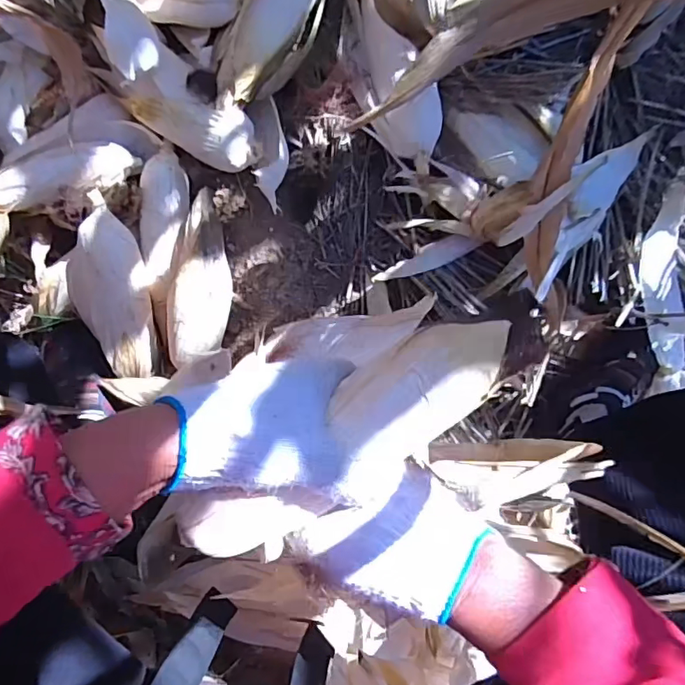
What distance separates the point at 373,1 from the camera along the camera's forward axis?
1.905ft

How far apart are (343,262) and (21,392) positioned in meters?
0.383

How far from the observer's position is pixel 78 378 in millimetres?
597

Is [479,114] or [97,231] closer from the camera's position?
[97,231]

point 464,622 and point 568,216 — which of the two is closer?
point 464,622

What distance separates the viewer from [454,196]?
2.050 ft

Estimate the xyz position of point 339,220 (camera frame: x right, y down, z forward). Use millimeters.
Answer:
(-7, -145, 636)

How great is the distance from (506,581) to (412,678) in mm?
442

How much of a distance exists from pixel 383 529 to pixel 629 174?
605 millimetres

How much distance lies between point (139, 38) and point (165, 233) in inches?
7.10

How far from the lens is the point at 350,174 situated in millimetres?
637

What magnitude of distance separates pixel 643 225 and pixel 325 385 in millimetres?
562

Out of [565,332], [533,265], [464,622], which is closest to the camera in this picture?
[464,622]

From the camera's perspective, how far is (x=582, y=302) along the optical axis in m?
0.699

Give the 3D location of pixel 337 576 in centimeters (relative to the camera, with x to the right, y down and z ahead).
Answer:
(-0.4, 13.9, 29.3)

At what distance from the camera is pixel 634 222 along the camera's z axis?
26.93 inches

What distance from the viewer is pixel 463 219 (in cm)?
65.0

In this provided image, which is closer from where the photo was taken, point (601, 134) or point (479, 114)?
point (479, 114)

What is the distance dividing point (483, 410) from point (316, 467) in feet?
1.543

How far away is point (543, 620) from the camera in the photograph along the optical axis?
10.66 inches

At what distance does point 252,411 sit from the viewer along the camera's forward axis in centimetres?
25.1

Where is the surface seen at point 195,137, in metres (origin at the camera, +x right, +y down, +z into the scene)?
(-0.156, -0.211, 0.535)

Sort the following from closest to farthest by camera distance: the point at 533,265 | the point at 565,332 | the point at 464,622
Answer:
the point at 464,622 → the point at 533,265 → the point at 565,332
